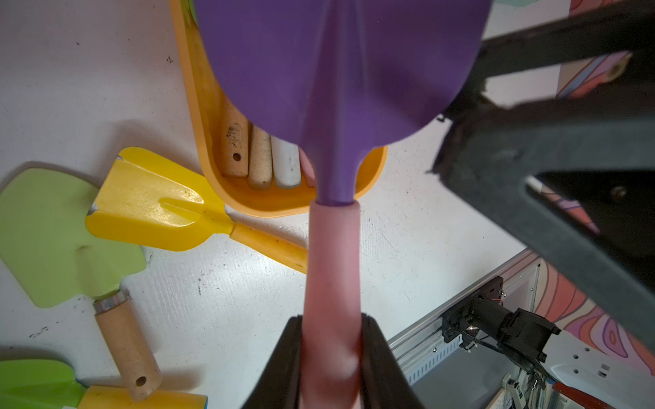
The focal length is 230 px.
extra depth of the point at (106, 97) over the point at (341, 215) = 9.3 centimeters
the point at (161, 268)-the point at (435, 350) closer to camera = the point at (161, 268)
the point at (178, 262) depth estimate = 22.0 centimeters
